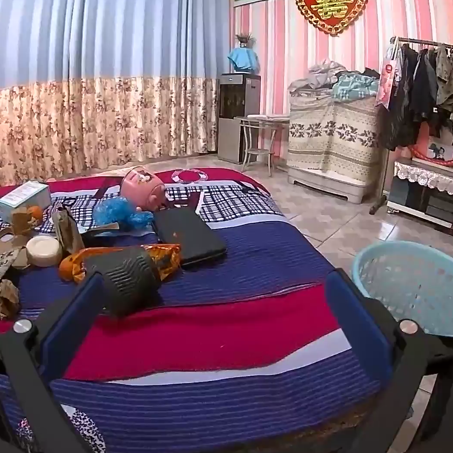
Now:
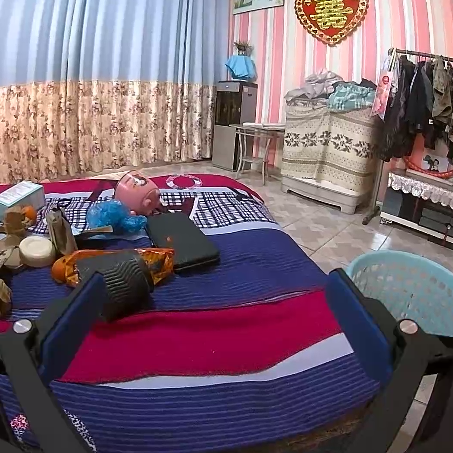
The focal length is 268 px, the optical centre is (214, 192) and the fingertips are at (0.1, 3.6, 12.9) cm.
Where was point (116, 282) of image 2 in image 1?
[124, 279]
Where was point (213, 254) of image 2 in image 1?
[220, 248]
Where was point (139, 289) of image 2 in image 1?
[147, 285]
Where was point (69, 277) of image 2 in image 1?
[77, 275]
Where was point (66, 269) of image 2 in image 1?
[74, 268]
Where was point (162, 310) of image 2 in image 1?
[171, 306]
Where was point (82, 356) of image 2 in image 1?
[88, 354]
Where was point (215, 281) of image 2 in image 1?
[222, 275]
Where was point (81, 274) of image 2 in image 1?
[87, 272]
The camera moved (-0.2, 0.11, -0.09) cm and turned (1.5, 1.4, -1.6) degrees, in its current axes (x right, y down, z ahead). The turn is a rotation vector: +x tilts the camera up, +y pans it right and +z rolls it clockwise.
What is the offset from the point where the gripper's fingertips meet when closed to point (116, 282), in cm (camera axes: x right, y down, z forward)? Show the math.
Match in image 1: (124, 279)
Lens distortion: too large to triangulate
Estimated depth ≈ 25.1 cm
Right of the camera ≈ -10.0 cm
Down from the camera ≈ 9.3 cm
Offset = (right, down, depth) - fingertips = (-10.0, 9.3, 25.1) - (0.1, 3.6, 12.9) = (-10.1, 5.7, 12.2) cm
If I closed now, would that point be between the fingertips? no
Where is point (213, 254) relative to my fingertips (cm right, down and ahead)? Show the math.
Match in image 1: (220, 248)
Lens distortion: small
With the camera's turn undone = (220, 248) rotated by (-1.5, -1.4, 1.6) degrees = (212, 255)
Shift in x = 212 - 213 = -1 px, too small to triangulate
Estimated depth ≈ 37.0 cm
Right of the camera = (x - centre x) * depth / focal length = (213 - 214) * 37.0 / 268 = -0.1 cm
Down from the camera = (y - centre y) * depth / focal length = (254 - 192) * 37.0 / 268 = 8.6 cm
Offset = (right, down, depth) - fingertips = (-0.1, 8.6, 37.0) - (0.1, 3.6, 12.9) = (-0.2, 5.0, 24.1) cm
If I closed now, would that point be between the fingertips? no
